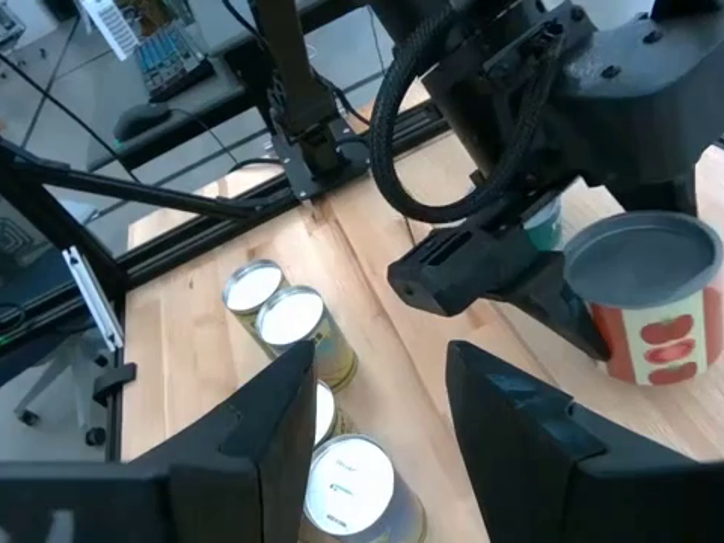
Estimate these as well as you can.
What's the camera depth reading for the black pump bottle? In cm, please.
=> I can't find the black pump bottle in this picture.
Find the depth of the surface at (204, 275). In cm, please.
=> 69.5 centimetres
